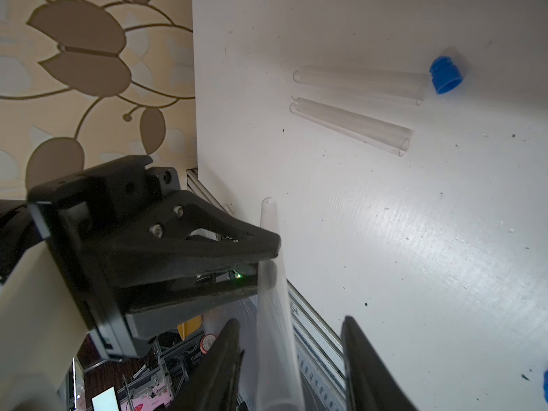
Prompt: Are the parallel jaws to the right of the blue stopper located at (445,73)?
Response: No

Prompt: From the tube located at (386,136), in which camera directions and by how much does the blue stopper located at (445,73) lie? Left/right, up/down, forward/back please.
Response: Right by 2.0 centimetres, up by 2.8 centimetres, back by 4.9 centimetres

